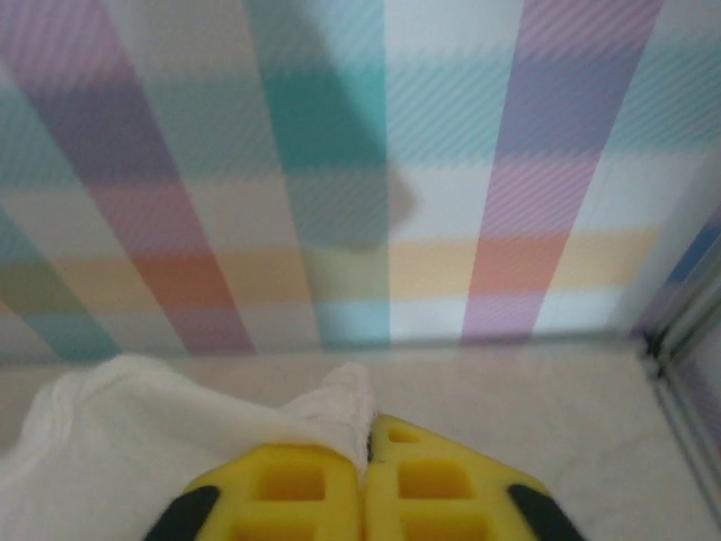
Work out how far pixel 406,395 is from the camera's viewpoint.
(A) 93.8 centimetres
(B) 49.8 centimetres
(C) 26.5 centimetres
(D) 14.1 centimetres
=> B
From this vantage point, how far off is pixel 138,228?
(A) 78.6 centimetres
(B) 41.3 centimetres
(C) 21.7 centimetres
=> B
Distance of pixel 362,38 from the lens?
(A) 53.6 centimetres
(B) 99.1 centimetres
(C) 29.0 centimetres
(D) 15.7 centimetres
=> C
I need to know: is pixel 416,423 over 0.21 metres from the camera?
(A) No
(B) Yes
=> B
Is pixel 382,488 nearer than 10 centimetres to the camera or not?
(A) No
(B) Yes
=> B
